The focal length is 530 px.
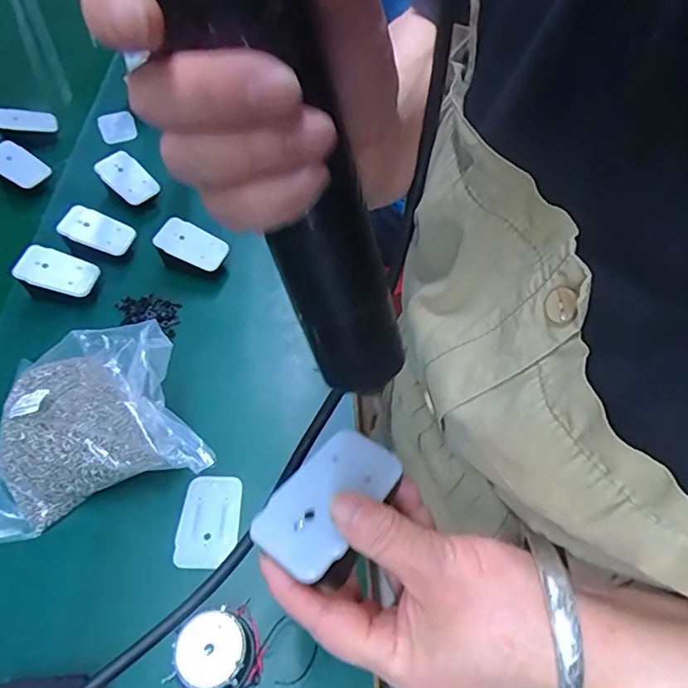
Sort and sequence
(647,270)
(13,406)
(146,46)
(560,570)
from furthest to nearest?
(13,406) → (560,570) → (647,270) → (146,46)

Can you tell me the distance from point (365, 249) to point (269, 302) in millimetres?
371

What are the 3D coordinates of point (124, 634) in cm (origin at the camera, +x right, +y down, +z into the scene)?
(-15.0, 19.9, 35.9)

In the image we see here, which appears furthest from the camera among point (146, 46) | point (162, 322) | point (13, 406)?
point (162, 322)

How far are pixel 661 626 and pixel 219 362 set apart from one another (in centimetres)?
40.6

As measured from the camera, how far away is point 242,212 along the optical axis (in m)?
0.15

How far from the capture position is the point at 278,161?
14.2 cm

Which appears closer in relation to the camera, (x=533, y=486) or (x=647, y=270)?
(x=647, y=270)

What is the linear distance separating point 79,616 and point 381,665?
27.2cm

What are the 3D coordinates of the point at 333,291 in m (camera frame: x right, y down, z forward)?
(-0.004, -0.019, 0.189)

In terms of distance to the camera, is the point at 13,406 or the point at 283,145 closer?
the point at 283,145

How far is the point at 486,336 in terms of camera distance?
22.9cm

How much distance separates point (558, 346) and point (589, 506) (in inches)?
2.25

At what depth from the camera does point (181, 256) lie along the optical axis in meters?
0.55

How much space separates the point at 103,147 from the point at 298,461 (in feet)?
2.04

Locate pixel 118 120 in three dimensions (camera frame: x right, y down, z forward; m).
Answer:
(-0.312, -0.308, 0.725)

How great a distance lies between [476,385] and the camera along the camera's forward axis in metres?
0.23

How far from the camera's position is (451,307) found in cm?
25.1

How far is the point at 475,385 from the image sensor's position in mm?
226

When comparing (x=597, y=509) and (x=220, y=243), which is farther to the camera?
(x=220, y=243)

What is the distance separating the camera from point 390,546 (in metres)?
0.21

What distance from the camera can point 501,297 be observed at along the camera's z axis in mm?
229

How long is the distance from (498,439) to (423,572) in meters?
0.06
